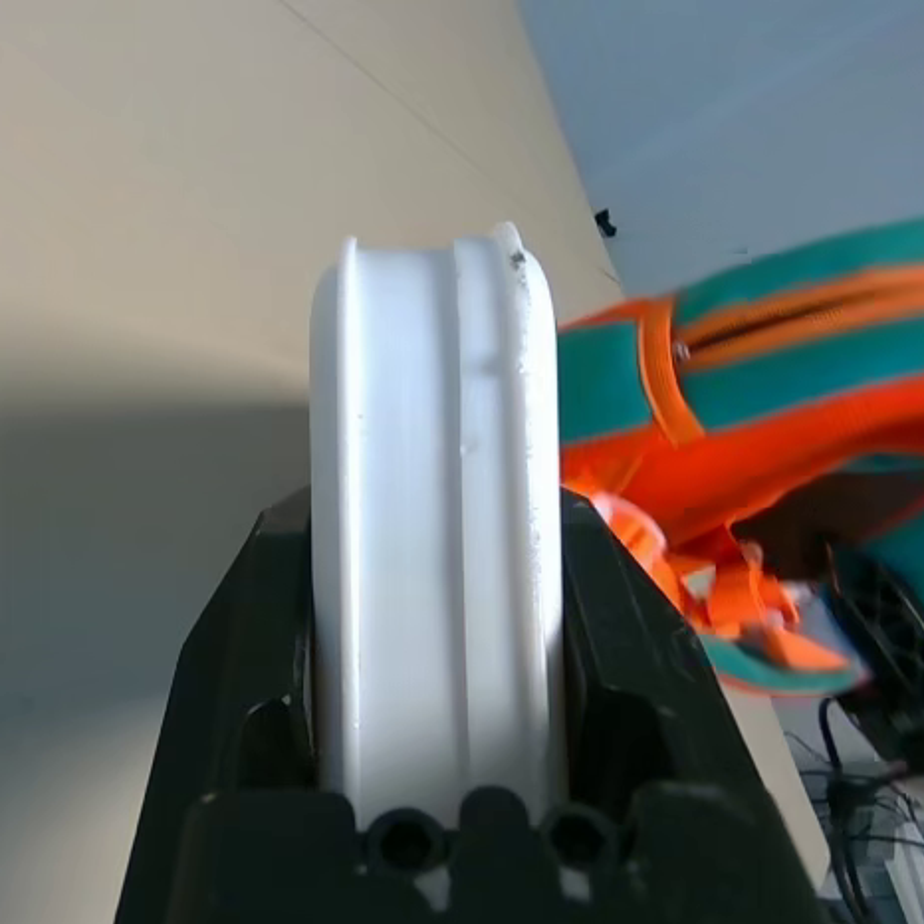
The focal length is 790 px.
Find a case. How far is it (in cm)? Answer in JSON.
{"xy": [437, 518], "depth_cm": 8.7}
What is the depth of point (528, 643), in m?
0.084
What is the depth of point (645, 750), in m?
0.074
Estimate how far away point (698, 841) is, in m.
0.061
